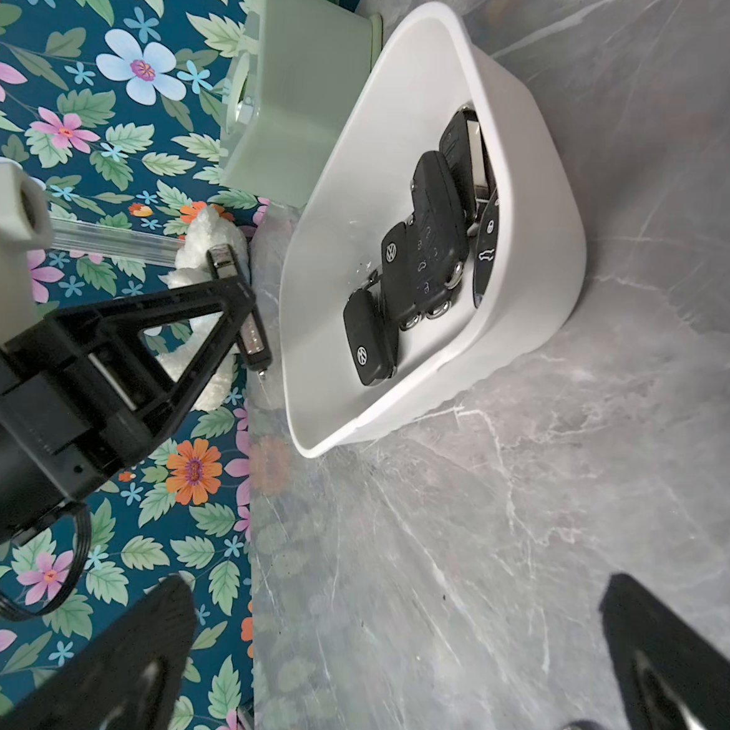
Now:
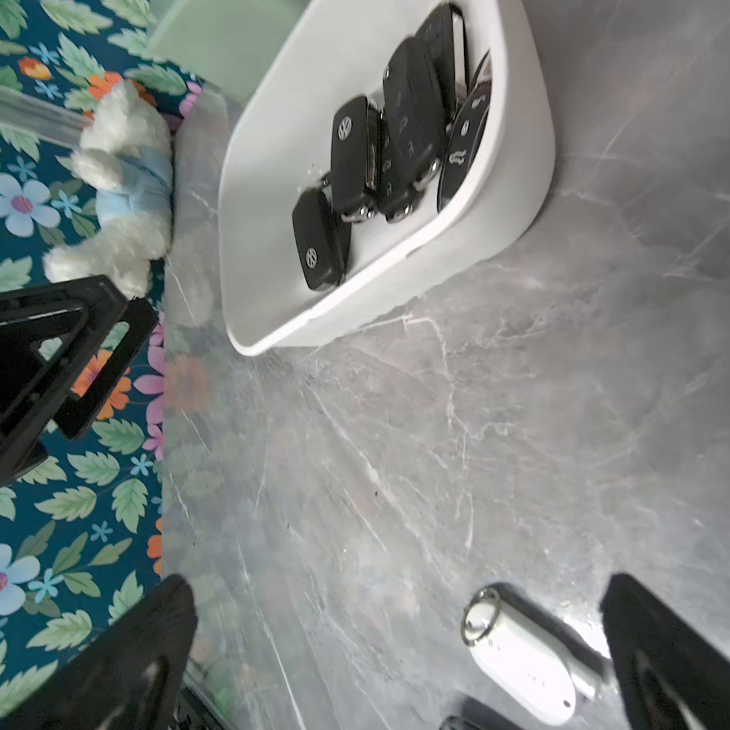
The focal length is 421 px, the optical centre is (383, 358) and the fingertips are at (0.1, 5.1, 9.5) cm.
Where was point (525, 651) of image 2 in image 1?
out of view
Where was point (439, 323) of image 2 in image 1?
[490, 416]
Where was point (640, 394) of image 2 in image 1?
[722, 504]
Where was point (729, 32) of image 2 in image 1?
out of view
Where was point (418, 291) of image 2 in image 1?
[464, 386]
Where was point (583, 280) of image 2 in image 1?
[635, 371]
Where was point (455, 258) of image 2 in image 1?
[491, 360]
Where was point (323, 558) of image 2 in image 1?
[398, 664]
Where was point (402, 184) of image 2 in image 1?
[437, 283]
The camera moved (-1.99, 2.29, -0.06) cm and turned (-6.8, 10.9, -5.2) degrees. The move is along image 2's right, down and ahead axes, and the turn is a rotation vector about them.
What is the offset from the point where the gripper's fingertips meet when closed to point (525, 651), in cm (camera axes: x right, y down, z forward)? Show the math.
In image 1: out of view, so can't triangulate
Depth by eye ≈ 17.9 cm
Right of the camera ≈ 6.0 cm
Down from the camera ≈ 11.6 cm
From the fingertips = (right, down, depth) - fingertips = (6.0, 11.6, 17.9) - (0.1, 5.1, 9.5) = (5.9, 6.5, 8.4) cm
Between the fingers? no
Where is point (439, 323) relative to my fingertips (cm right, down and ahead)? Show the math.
In image 1: (490, 416)
Lens distortion: small, but non-square pixels can throw off triangulation
Depth by eye ≈ 23.9 cm
Right of the camera = (x - centre x) · depth / focal length = (439 - 383) · 23.9 / 421 = 3.2 cm
Down from the camera = (y - centre y) · depth / focal length = (323 - 358) · 23.9 / 421 = -2.0 cm
From the fingertips = (right, down, depth) - fingertips = (3.2, -2.0, 23.9) - (0.1, 5.1, 9.5) = (3.1, -7.1, 14.4) cm
Between the fingers? no
